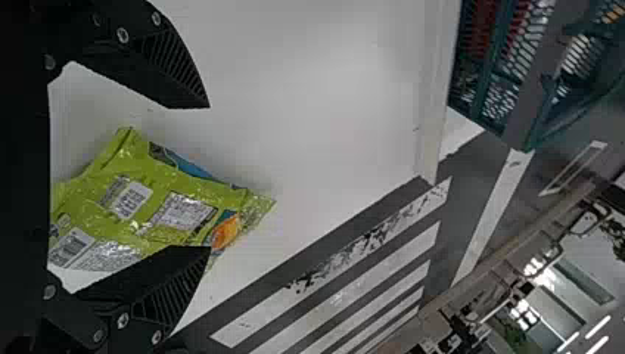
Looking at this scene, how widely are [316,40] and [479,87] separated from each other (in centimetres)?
26.3

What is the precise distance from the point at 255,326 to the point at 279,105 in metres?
2.547

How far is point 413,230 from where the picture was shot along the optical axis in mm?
3049

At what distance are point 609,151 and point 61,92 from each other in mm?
8005

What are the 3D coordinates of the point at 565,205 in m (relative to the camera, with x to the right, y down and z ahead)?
(5.049, 0.615, 6.466)

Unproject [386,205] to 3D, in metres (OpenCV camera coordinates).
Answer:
(0.521, 0.227, 2.409)

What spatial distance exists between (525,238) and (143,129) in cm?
735.6

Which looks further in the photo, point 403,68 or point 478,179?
point 478,179

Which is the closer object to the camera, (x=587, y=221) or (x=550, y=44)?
(x=550, y=44)

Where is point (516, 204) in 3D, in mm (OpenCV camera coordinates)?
(2911, 420, 4650)

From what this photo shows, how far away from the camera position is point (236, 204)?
38.6cm

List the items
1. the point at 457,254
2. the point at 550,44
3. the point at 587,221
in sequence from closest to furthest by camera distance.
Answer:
the point at 550,44 → the point at 457,254 → the point at 587,221

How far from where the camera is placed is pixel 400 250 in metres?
3.185

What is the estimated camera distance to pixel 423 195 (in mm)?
2659

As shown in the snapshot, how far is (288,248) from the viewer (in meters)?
0.577

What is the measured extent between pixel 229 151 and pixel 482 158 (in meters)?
2.918

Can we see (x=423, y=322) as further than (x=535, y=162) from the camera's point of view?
Yes

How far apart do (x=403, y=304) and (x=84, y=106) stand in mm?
5123

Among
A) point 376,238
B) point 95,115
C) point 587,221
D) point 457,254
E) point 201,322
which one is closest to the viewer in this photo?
point 95,115

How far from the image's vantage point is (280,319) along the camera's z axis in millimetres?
2692

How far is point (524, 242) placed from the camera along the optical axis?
6.178m

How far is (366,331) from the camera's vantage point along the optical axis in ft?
15.016

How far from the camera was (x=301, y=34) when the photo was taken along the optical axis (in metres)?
0.332
